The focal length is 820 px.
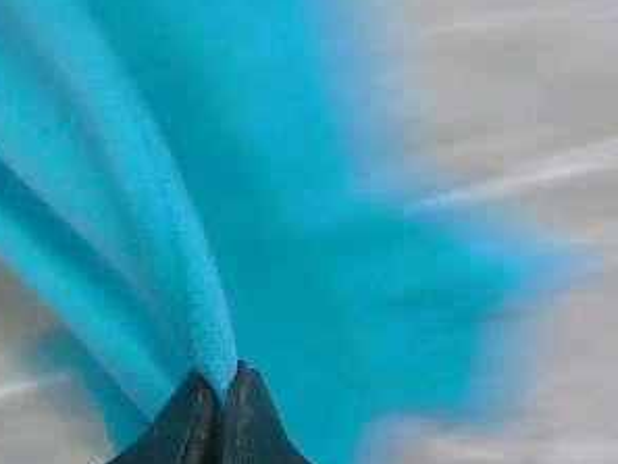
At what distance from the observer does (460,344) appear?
1.260ft

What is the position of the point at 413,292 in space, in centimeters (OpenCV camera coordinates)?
(4.6, 2.8, 37.2)

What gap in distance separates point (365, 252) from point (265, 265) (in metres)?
0.047

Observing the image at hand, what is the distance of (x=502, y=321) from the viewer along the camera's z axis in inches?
15.46

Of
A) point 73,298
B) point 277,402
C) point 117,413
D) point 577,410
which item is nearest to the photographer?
point 73,298

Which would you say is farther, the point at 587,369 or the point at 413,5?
the point at 587,369

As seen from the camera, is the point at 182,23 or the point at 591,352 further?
the point at 591,352

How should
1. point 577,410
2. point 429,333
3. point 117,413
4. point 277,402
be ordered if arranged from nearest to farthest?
1. point 117,413
2. point 277,402
3. point 429,333
4. point 577,410

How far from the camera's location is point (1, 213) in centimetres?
28.4

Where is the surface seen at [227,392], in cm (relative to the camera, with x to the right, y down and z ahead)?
(-1.3, 2.5, 12.6)

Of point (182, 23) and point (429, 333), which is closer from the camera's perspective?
point (182, 23)

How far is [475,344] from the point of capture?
38.7 centimetres

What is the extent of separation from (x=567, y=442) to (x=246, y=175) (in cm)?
21.4

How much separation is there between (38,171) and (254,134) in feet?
0.382

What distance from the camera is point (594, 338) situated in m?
0.415

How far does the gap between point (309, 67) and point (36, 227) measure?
13.5 centimetres

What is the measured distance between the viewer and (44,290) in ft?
0.939

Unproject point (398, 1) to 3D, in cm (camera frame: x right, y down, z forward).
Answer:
(3.8, -9.9, 36.4)

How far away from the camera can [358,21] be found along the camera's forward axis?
0.357m

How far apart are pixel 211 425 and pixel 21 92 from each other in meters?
0.170

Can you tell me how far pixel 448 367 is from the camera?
38.2 cm

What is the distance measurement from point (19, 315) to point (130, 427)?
63 millimetres

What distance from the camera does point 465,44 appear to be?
0.378m
